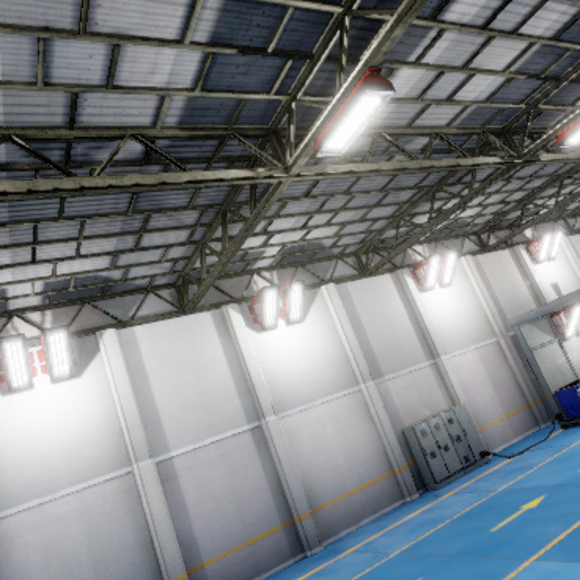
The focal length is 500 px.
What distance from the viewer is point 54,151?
8592mm

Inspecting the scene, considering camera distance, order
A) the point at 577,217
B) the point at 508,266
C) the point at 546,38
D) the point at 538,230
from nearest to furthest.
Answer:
the point at 546,38 → the point at 508,266 → the point at 538,230 → the point at 577,217

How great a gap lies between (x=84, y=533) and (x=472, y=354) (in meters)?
15.7

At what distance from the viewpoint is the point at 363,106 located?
7965 millimetres

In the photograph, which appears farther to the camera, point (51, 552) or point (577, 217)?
point (577, 217)

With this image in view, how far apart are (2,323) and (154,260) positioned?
4.40m

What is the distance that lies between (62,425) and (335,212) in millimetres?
9847

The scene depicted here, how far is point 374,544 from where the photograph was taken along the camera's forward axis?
13.2 meters

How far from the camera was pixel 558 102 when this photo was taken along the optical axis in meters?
14.0

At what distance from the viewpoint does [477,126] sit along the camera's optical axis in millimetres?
13557

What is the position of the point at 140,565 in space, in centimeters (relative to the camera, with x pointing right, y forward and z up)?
(-382, 1269, -705)

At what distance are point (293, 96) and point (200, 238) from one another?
5.68 meters

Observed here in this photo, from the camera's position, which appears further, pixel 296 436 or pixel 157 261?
pixel 296 436

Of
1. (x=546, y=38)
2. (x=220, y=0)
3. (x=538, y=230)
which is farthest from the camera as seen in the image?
(x=538, y=230)

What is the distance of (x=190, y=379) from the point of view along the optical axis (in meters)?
15.2

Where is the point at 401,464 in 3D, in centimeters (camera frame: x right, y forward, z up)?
(380, 1699, -596)

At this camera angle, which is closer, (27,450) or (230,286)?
(27,450)

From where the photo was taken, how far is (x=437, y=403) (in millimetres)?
19050

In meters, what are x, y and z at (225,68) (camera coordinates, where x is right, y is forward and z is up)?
(-1.04, 8.22, 3.57)

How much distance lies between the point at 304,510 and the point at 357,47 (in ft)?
40.6

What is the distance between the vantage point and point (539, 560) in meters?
8.53

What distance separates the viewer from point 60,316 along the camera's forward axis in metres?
14.4

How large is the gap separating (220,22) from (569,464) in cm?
1390
